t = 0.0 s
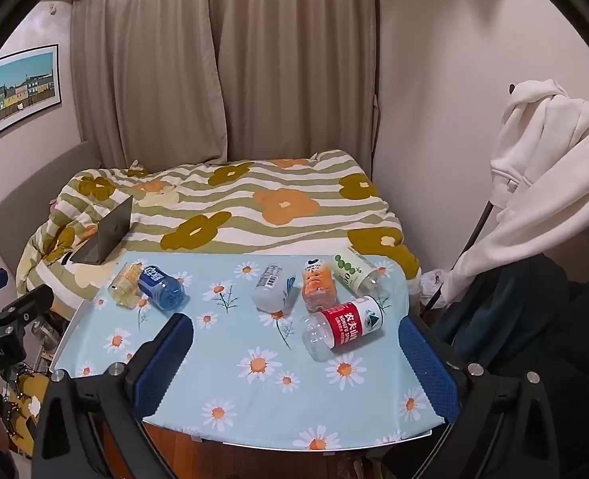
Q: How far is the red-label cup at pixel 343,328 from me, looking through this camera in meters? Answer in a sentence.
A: It's roughly 0.336 metres from the lens.
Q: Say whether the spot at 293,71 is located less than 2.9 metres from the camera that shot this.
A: Yes.
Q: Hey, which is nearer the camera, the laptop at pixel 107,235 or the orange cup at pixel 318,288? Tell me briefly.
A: Looks like the orange cup.
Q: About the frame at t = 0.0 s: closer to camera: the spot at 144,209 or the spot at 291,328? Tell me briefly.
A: Should be the spot at 291,328.
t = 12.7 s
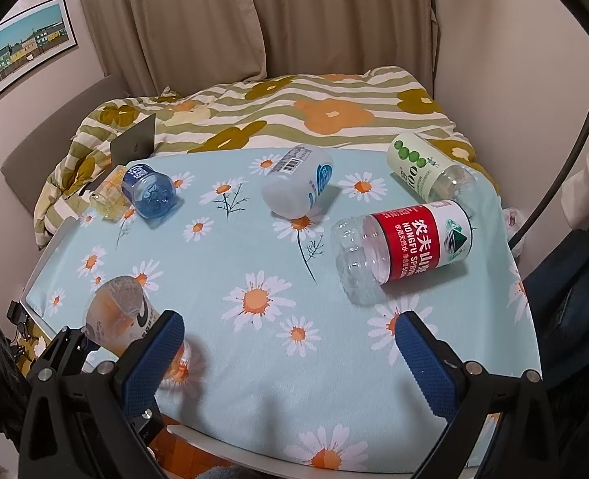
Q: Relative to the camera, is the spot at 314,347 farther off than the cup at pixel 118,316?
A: Yes.
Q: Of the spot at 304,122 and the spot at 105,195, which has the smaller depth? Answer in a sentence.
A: The spot at 105,195 sits closer.
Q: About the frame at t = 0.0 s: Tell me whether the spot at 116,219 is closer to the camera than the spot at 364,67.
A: Yes.
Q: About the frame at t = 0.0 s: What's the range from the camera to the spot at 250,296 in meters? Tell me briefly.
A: Roughly 0.452 metres.
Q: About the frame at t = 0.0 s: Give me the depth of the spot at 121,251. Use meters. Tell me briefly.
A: About 0.851 metres from the camera.
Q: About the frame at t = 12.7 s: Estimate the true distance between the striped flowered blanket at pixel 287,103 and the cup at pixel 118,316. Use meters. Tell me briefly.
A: Somewhere around 0.915 metres.
